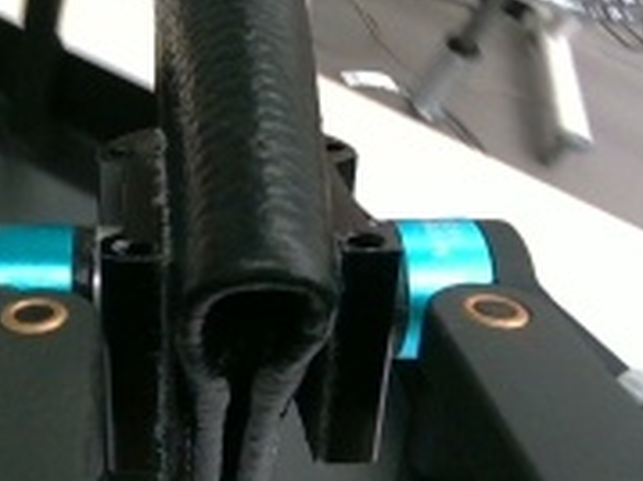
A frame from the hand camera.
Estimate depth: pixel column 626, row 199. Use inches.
64.0 in
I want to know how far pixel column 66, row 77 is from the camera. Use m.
0.222 m
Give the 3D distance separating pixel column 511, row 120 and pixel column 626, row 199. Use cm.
25.6 cm
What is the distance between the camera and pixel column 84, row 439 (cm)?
5.8 cm
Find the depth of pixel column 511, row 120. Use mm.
1656 mm
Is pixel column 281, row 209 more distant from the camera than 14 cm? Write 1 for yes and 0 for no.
0
